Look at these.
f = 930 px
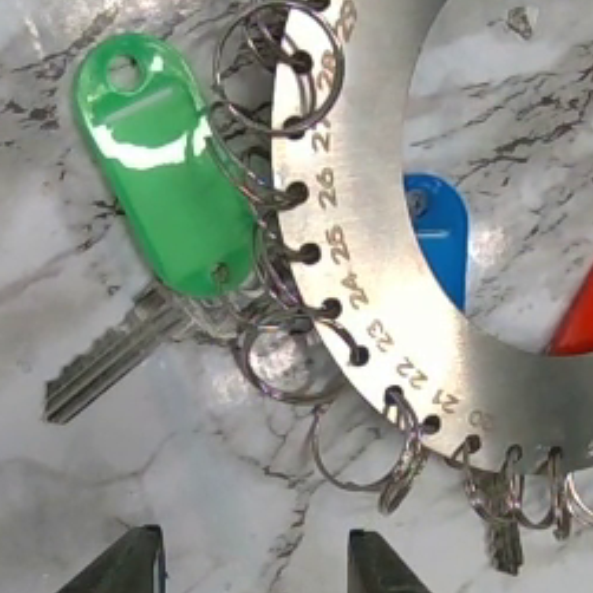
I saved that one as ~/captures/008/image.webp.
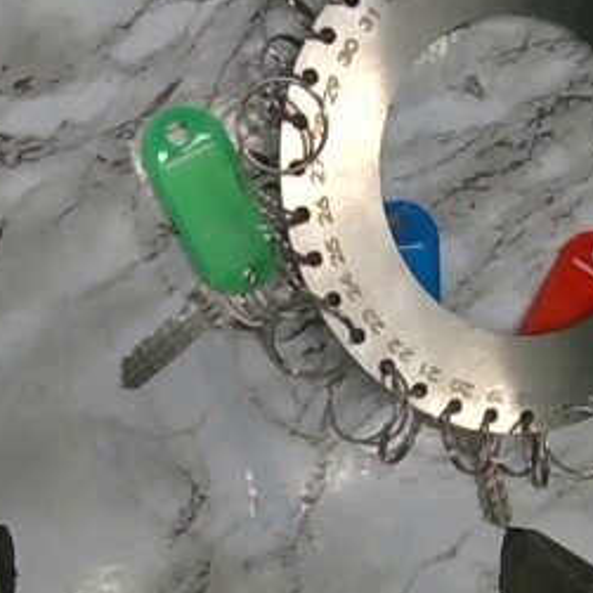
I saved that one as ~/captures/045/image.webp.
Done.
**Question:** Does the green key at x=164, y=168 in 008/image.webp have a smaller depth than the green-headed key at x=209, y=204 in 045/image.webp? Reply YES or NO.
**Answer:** YES.

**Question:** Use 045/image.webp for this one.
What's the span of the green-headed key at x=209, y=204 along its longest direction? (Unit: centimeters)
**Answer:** 5.0

